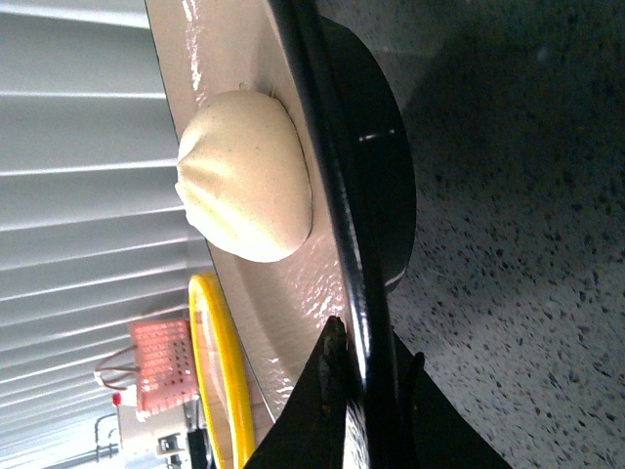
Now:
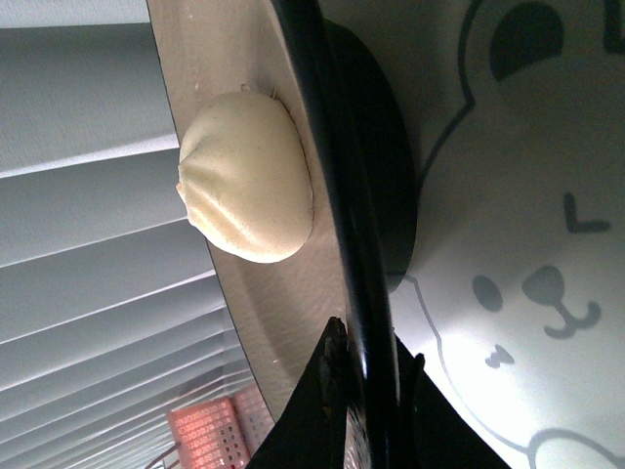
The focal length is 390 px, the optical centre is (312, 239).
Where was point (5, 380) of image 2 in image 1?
[9, 218]
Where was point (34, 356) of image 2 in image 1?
[35, 201]
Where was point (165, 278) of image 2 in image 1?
[148, 150]
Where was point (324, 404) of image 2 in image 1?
on the gripper
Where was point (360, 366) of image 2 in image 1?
on the gripper
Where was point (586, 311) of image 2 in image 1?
out of view
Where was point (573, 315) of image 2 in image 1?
out of view
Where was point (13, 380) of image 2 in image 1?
[14, 221]
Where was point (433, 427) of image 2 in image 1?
on the gripper
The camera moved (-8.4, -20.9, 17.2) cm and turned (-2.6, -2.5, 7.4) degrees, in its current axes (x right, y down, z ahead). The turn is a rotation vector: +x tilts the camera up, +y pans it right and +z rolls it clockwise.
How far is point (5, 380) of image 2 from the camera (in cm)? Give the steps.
In image 1: (9, 218)
Lens distortion: small
Without the rotation = (9, 218) rotated by (2.6, 2.5, -7.4) degrees = (34, 238)
Disparity in y = 238 - 380 = -142 px
Pixels from centre = 238 - 239 = -1 px
Depth = (focal length · move down - pixels from centre · move ahead) / disparity = (390 · (-20.9) - (-1) · 17.2) / (-142) = (-8151 - (-17.2)) / (-142) = -8133.8 / (-142) = 57.3 cm
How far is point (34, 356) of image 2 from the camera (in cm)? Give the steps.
In image 1: (35, 201)
Lens distortion: small
Without the rotation = (35, 201) rotated by (2.6, 2.5, -7.4) degrees = (55, 219)
Disparity in y = 219 - 356 = -137 px
Pixels from centre = 219 - 239 = -20 px
Depth = (focal length · move down - pixels from centre · move ahead) / disparity = (390 · (-20.9) - (-20) · 17.2) / (-137) = (-8151 - (-344)) / (-137) = -7807 / (-137) = 57.0 cm
